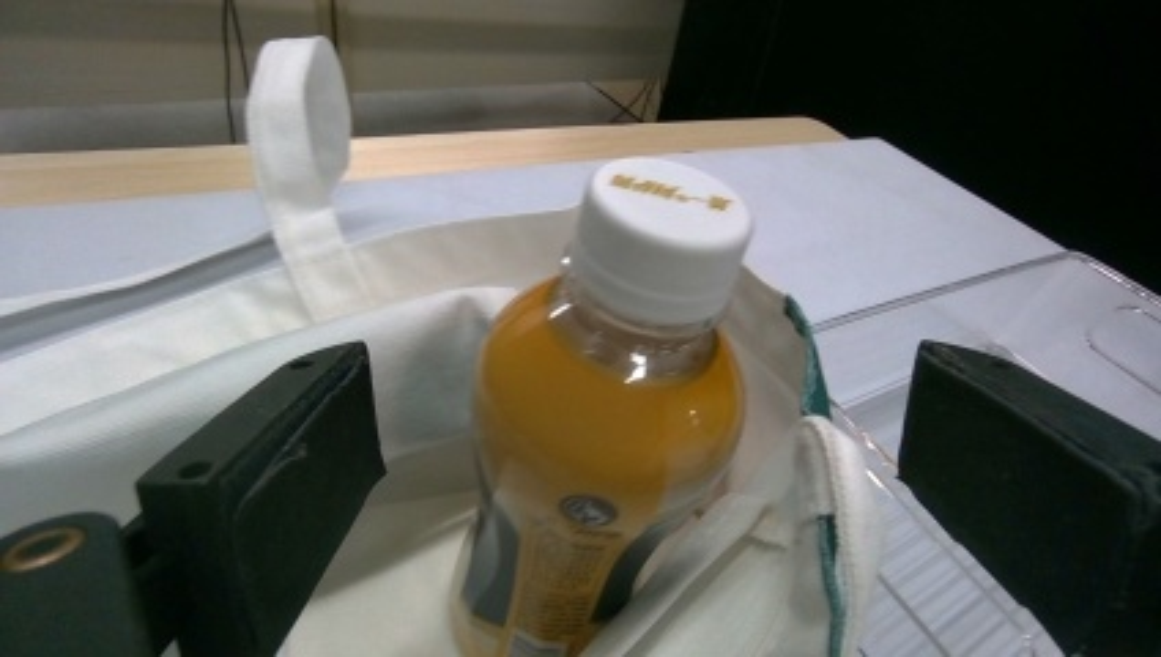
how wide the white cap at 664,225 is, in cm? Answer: About 2.7 centimetres
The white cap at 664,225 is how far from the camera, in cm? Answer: About 9.3 centimetres
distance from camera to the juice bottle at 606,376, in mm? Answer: About 107 millimetres
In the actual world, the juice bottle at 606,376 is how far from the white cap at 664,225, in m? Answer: About 0.029 metres
